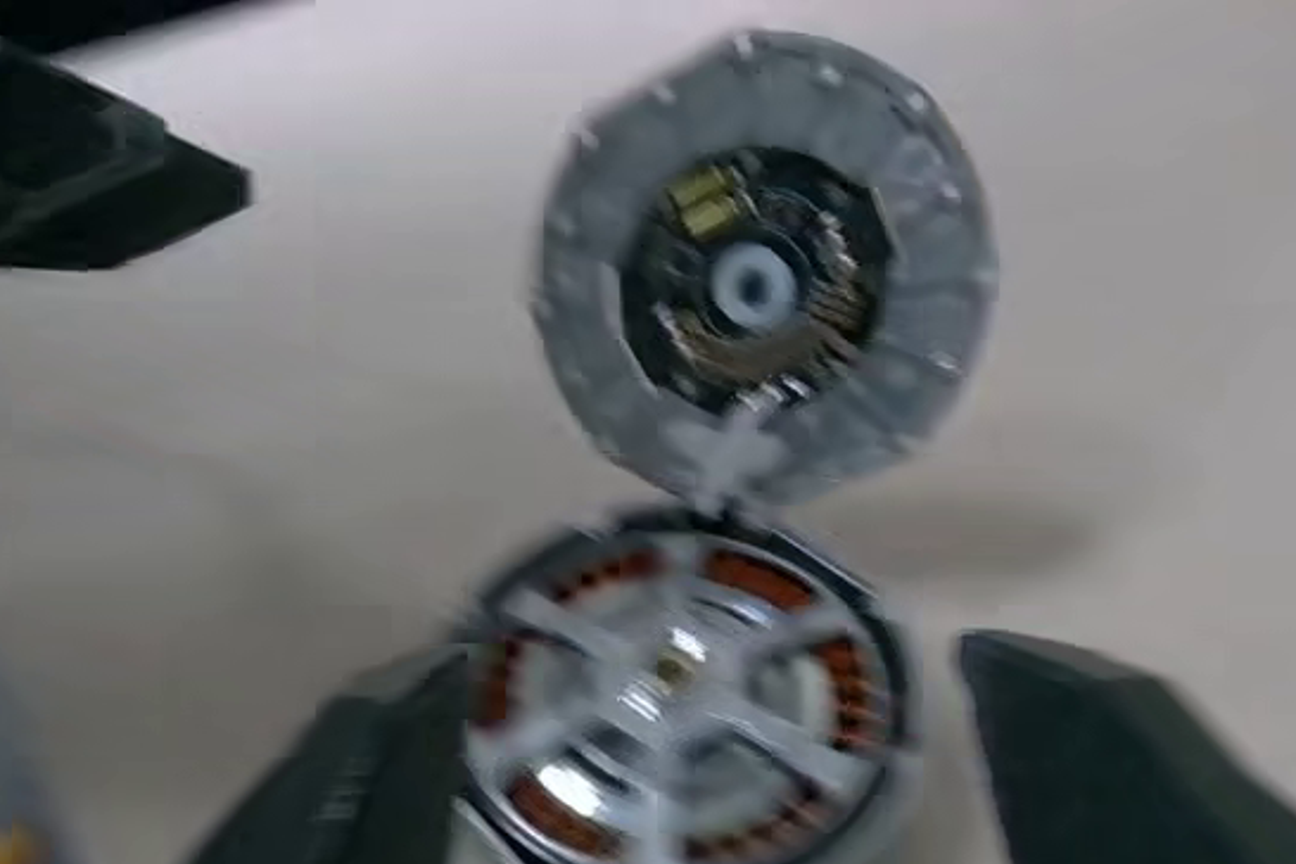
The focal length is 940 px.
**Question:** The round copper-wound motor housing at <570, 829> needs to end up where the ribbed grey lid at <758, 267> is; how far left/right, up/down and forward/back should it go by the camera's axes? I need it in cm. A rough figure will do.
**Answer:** right by 4 / up by 11 / forward by 2

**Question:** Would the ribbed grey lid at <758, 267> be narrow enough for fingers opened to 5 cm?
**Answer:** no

